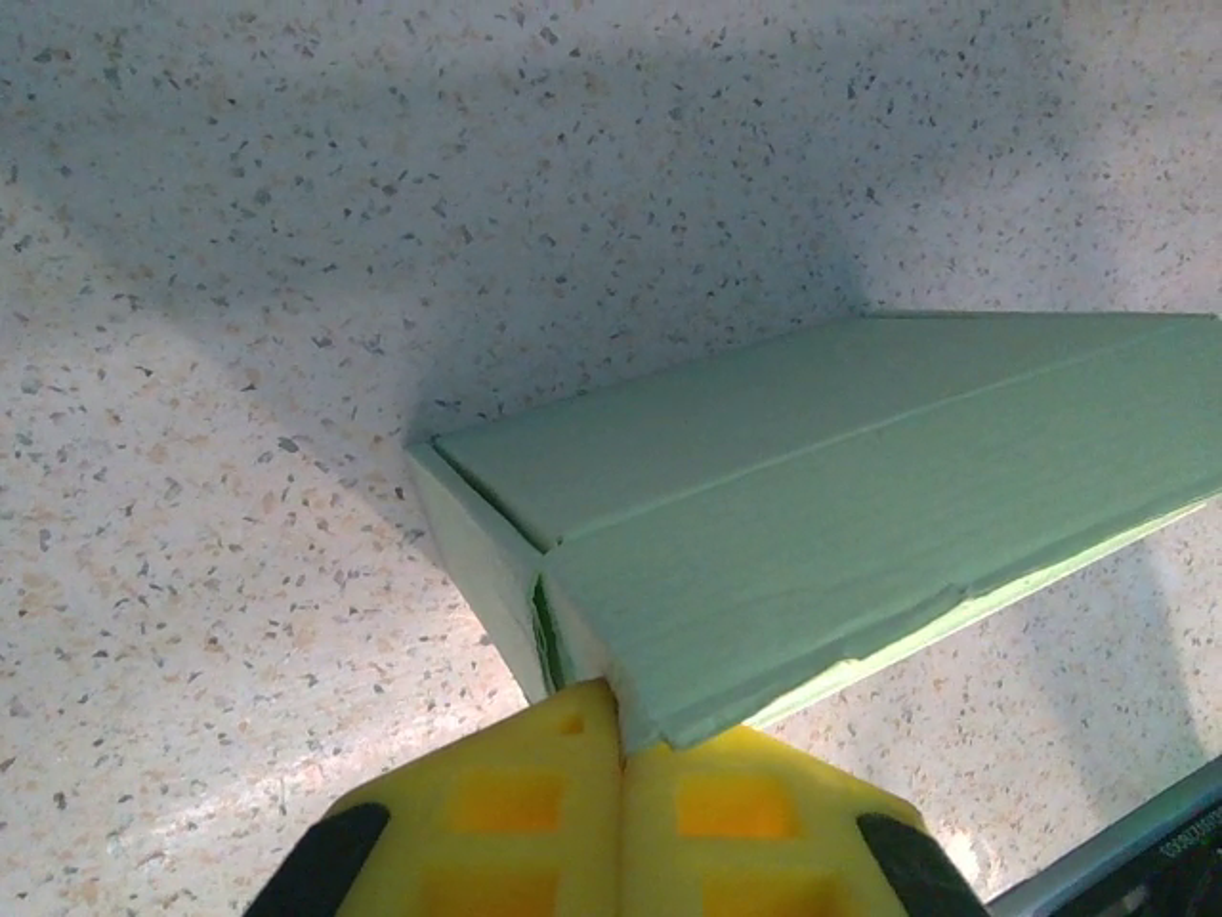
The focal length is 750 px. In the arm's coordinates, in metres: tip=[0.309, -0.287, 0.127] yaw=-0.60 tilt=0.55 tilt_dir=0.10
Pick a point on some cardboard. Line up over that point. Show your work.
Cardboard: pixel (732, 533)
Spot straight below the gripper: (550, 654)
Offset right in the picture ≈ 0.022 m
Offset up in the picture ≈ 0.021 m
Picture right, in the arm's axes = (cos(yaw), sin(yaw)) = (cos(-0.60), sin(-0.60)) = (0.825, -0.565)
Picture up, in the arm's axes = (-sin(yaw), cos(yaw)) = (0.565, 0.825)
Move = offset right · picture right + offset up · picture up = 0.022 · (0.825, -0.565) + 0.021 · (0.565, 0.825) = (0.030, 0.005) m
New position = tip + move = (0.309, -0.287) + (0.030, 0.005) = (0.339, -0.282) m
Length of the move = √(0.030² + 0.005²) = 0.030 m
Lined up to begin with (within 0.02 m)? 0.030 ≥ 0.02, so no
